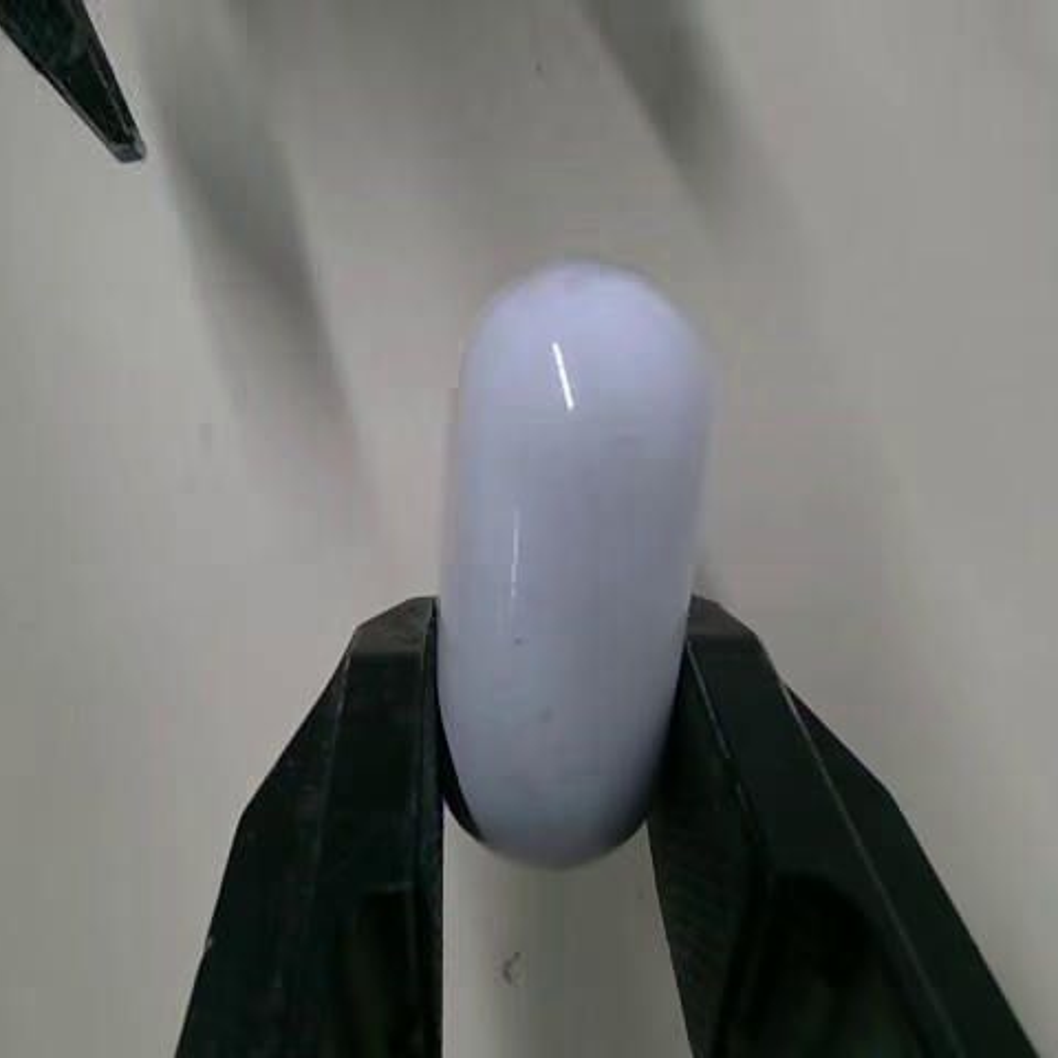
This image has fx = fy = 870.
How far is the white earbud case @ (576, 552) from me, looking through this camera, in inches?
About 2.6 in
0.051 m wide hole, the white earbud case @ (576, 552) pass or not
Yes
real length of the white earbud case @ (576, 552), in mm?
About 50 mm
